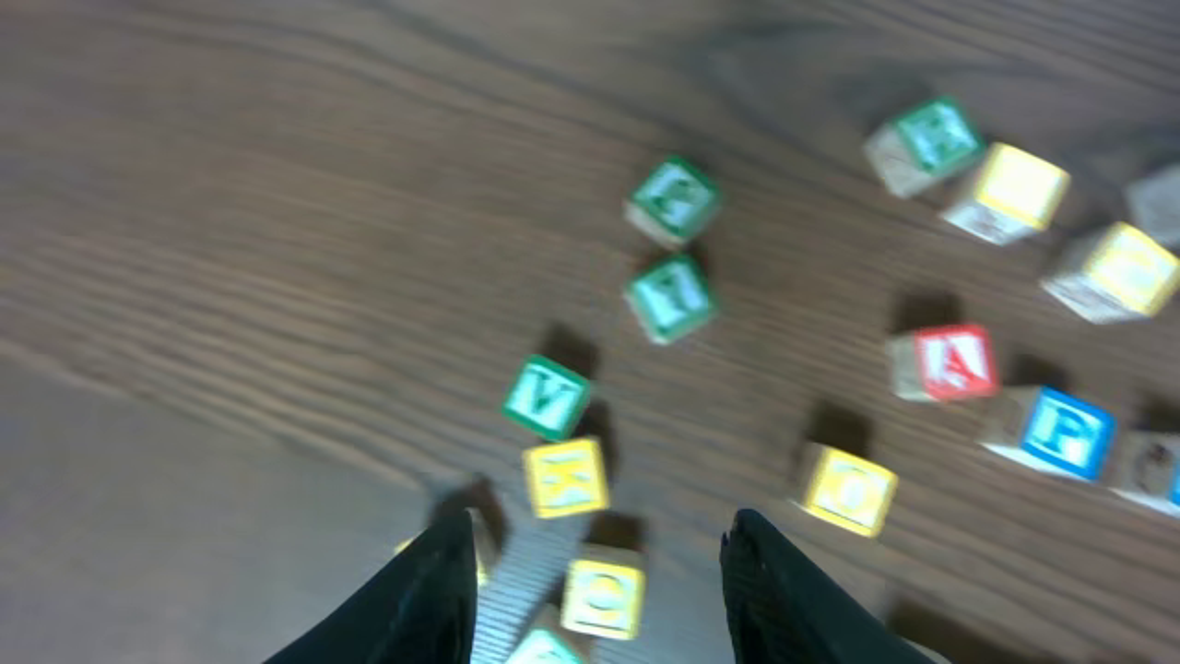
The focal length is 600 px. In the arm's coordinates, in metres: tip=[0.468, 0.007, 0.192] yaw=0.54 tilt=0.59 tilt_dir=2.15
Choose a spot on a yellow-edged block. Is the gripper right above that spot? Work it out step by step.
Yellow-edged block: at (563, 467)
Where the gripper would land: (604, 461)
Offset right in the image ~ -0.018 m
Offset up in the image ~ -0.002 m
Image right, in the arm's axes = (cos(yaw), sin(yaw)) = (cos(0.54), sin(0.54)) = (0.858, 0.514)
Image up, in the arm's axes = (-sin(yaw), cos(yaw)) = (-0.514, 0.858)
Move = offset right * image right + offset up * image up = -0.018 * (0.858, 0.514) + (-0.002) * (-0.514, 0.858) = (-0.014, -0.011) m
New position = tip + move = (0.468, 0.007) + (-0.014, -0.011) = (0.454, -0.004) m
Distance to move = sqrt((-0.014)**2 + (-0.011)**2) = 0.018 m
Lined up (within 0.02 m)? 0.018 < 0.02, so yes
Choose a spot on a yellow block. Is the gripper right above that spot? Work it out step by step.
Yellow block: at (850, 491)
Where the gripper would land: (604, 461)
Offset right in the image ~ 0.105 m
Offset up in the image ~ -0.012 m
Image right, in the arm's axes = (cos(yaw), sin(yaw)) = (cos(0.54), sin(0.54)) = (0.858, 0.514)
Image up, in the arm's axes = (-sin(yaw), cos(yaw)) = (-0.514, 0.858)
Move = offset right * image right + offset up * image up = 0.105 * (0.858, 0.514) + (-0.012) * (-0.514, 0.858) = (0.096, 0.044) m
New position = tip + move = (0.468, 0.007) + (0.096, 0.044) = (0.564, 0.051) m
Distance to move = sqrt(0.096**2 + 0.044**2) = 0.106 m
Lined up (within 0.02 m)? 0.106 >= 0.02, so no
